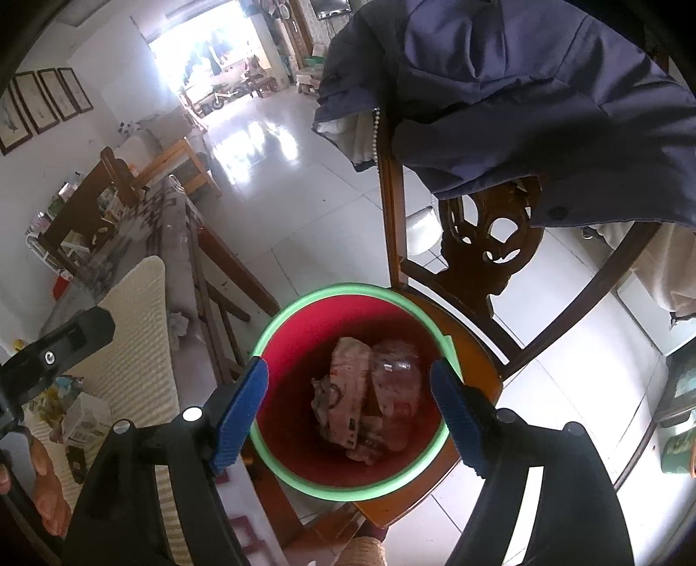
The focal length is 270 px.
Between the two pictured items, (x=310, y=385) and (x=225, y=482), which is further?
(x=310, y=385)

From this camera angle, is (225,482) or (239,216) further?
(239,216)

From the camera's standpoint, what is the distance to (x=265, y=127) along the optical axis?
2.551 metres

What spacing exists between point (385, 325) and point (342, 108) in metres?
0.321

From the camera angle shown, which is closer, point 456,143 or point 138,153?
point 456,143

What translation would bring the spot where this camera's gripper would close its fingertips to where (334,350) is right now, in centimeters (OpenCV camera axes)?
(-2.3, 5.4, 28.4)

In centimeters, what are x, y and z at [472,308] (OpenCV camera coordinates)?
(22.8, 2.9, 45.5)

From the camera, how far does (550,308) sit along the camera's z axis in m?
0.880

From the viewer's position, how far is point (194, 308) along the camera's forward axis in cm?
32.0

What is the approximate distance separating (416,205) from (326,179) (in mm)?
655

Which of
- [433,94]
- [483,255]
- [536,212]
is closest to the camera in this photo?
[536,212]

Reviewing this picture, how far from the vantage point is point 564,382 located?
717mm

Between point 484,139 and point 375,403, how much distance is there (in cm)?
38.1

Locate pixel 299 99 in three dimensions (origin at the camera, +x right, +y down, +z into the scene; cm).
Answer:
(-66.9, -263.6, 290.7)

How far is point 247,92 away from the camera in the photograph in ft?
12.245

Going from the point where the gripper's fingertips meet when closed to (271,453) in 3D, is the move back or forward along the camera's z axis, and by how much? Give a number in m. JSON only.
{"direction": "forward", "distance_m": 0.114}

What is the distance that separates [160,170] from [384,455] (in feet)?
7.429

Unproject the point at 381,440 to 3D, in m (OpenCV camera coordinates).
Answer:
(0.051, 0.229, 0.368)

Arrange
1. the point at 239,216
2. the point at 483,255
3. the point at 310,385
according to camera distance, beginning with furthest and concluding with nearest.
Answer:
the point at 239,216, the point at 310,385, the point at 483,255

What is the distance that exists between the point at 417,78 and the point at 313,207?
1370 mm

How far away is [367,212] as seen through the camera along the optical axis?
54.00 inches

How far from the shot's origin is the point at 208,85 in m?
3.276

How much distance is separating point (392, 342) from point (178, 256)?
36.2 centimetres

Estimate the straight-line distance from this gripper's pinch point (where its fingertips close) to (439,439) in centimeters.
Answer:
16.3

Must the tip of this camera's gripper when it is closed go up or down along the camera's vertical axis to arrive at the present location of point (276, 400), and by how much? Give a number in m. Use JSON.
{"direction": "down", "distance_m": 0.117}

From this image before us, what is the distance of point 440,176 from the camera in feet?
1.030

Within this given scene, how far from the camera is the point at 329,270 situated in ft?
4.048
